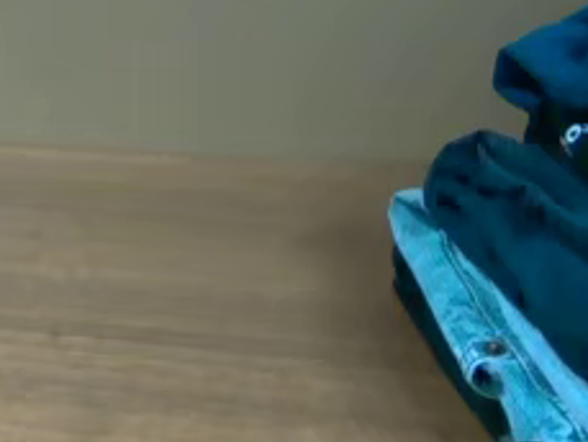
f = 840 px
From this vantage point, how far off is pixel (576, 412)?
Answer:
33.2 cm
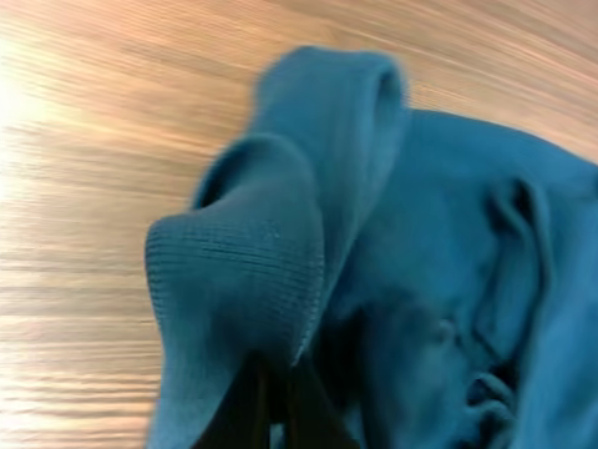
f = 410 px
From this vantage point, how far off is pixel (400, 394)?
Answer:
24.2 cm
